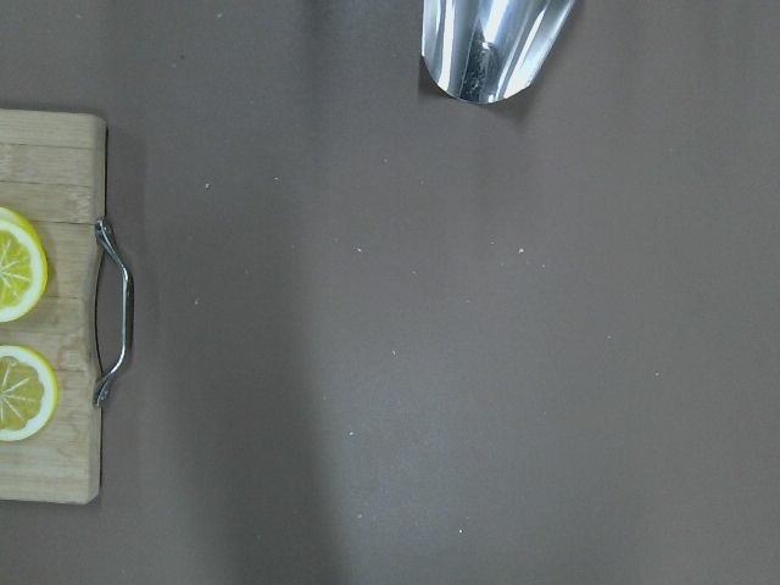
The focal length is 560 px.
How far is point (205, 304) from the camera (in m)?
0.360
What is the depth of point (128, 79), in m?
0.348
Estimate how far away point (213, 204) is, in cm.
35.5
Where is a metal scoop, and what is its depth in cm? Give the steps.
Position in the image: (485, 48)
Edge pixels: (422, 51), (549, 51)
Size in pixels = 549 - 422 = 127 px
Actual size ≈ 7.4 cm
Depth = focal length · actual size / size in pixels = 560 · 7.4 / 127 = 32.6 cm
